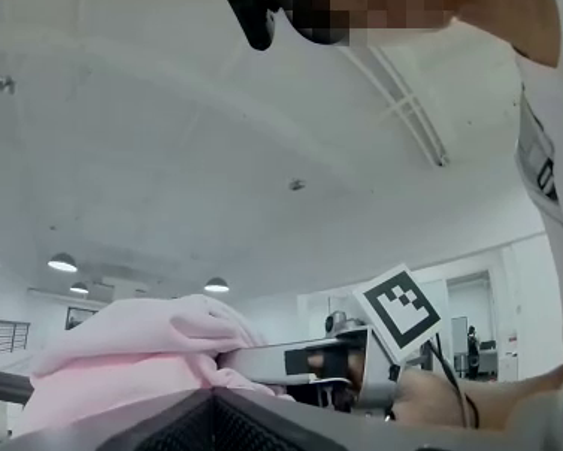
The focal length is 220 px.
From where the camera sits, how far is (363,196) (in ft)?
12.60

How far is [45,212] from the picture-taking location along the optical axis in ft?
9.22

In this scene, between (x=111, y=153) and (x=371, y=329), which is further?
(x=111, y=153)

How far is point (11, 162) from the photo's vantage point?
183.1 cm

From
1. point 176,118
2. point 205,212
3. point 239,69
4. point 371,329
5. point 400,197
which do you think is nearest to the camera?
point 371,329

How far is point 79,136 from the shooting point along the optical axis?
7.090ft

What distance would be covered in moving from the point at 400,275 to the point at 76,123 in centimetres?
341.0

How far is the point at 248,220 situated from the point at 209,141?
1.79 meters

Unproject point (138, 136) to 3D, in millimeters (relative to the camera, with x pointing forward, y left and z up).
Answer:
(2493, 1733, 1241)

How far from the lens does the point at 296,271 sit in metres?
4.35

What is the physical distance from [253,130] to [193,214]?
191.6 centimetres

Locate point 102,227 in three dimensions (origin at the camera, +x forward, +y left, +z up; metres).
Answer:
(3.617, 3.529, 0.107)

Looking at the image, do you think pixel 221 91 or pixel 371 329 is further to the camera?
pixel 221 91

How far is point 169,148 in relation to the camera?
276.2 centimetres

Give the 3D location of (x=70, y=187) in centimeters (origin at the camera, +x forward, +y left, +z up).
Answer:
(267.3, 329.8, 82.3)

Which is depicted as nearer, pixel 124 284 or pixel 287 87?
pixel 287 87

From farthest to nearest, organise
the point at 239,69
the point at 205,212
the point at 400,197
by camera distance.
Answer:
the point at 205,212, the point at 400,197, the point at 239,69

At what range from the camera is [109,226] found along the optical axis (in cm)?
365.2

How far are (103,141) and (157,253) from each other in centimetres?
306.5

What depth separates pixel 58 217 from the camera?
118.83 inches

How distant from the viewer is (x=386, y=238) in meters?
3.45

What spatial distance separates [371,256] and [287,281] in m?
1.67

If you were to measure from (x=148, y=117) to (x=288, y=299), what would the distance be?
426.1 centimetres
